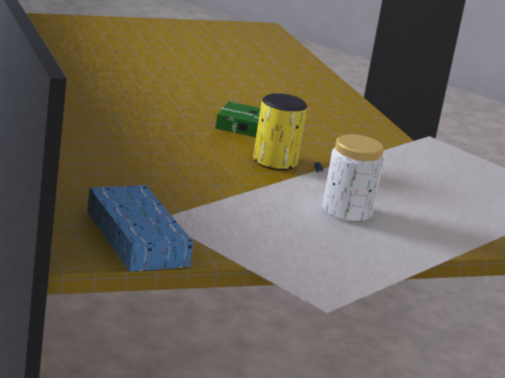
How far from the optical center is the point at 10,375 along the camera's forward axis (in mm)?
1759

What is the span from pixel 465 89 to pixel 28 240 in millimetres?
3708

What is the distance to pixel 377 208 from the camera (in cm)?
198.4

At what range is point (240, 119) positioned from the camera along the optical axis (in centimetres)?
218.5

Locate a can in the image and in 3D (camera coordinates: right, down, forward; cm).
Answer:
(279, 131), at (4.4, -9.2, 203.8)

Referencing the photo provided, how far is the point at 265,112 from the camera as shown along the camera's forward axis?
2041 millimetres

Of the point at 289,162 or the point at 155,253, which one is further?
the point at 289,162

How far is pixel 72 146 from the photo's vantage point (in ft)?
6.684

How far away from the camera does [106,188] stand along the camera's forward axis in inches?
71.21

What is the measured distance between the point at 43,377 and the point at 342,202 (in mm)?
1117

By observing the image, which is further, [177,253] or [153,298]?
[153,298]

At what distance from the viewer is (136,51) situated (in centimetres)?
253.6

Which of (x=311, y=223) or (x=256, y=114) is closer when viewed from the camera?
(x=311, y=223)

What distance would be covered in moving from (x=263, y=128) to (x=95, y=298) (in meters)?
1.202

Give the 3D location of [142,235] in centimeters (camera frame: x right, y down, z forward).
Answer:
(-14.6, 6.2, 168.5)

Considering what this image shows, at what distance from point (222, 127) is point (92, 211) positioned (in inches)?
18.13

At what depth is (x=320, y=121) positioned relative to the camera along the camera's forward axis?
91.12 inches

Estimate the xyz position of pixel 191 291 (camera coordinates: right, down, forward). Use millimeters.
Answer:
(-156, 262, 3224)
